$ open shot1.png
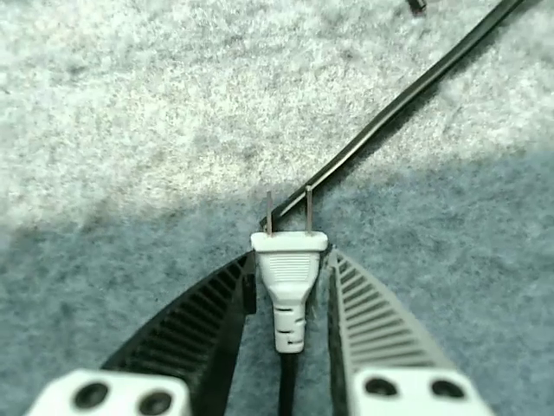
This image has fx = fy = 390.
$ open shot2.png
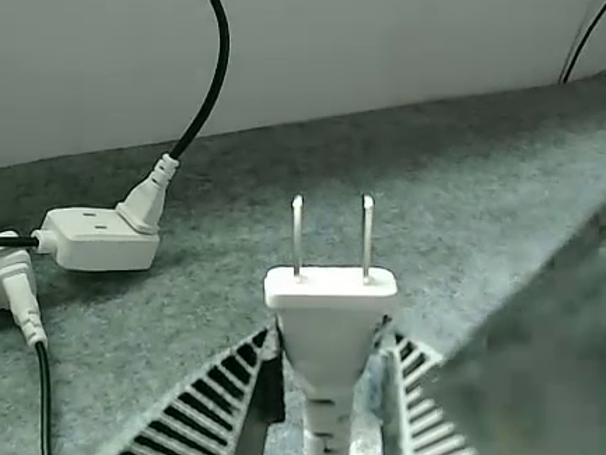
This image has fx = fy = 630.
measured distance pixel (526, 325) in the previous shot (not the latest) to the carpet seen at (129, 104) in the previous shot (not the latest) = 15.4cm.
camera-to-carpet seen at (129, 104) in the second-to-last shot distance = 13.0cm.
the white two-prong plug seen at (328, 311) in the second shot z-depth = 11.8cm.
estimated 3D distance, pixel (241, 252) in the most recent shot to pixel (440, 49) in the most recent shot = 28.7cm.
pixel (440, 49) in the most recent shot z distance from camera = 53.0cm.
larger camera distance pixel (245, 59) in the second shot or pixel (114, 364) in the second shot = Pixel (245, 59) in the second shot.
